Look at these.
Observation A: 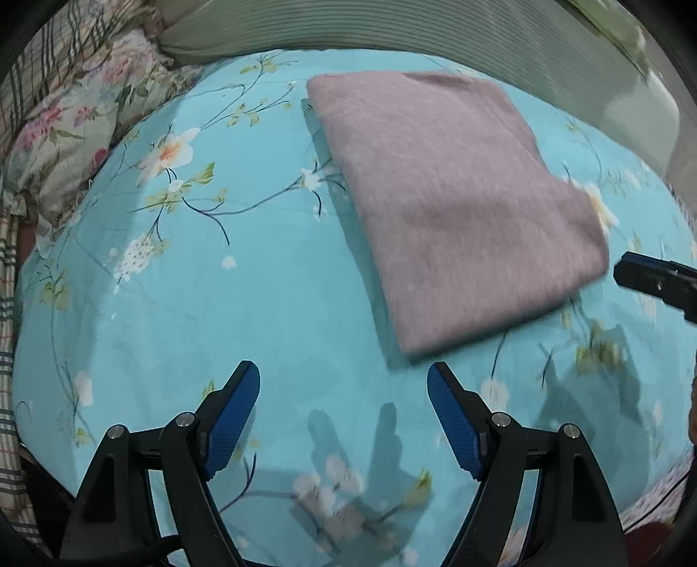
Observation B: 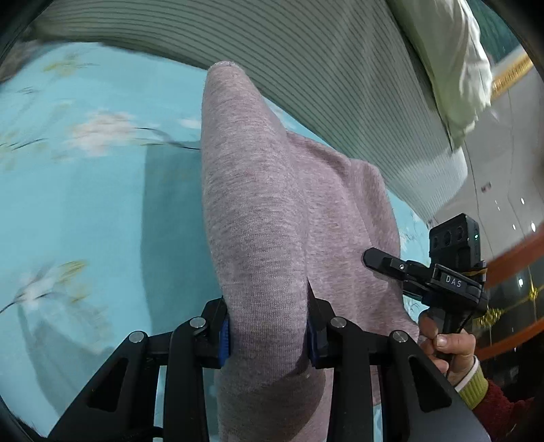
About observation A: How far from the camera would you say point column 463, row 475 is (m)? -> 0.131 m
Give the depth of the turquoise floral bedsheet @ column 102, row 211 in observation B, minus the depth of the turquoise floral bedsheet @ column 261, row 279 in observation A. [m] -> -0.064 m
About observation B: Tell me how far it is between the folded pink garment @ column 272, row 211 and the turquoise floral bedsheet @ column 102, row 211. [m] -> 0.137 m
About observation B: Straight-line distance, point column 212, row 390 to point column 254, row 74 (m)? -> 0.380 m
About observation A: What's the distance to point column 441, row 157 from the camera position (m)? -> 0.186 m
